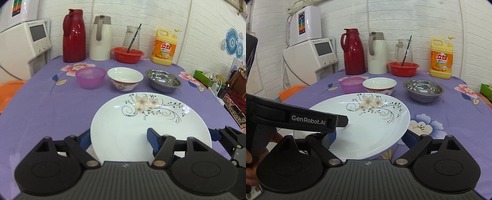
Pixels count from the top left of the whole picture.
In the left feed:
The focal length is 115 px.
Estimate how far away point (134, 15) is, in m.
0.574
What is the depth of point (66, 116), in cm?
24.3
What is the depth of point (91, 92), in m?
0.336
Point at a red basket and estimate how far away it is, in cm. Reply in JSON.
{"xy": [128, 54], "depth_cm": 55.0}
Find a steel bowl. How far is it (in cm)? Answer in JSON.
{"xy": [164, 80], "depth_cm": 43.7}
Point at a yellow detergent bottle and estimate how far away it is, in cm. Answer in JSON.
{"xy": [164, 47], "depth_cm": 62.4}
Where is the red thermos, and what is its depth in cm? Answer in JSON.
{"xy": [74, 36], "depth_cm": 47.7}
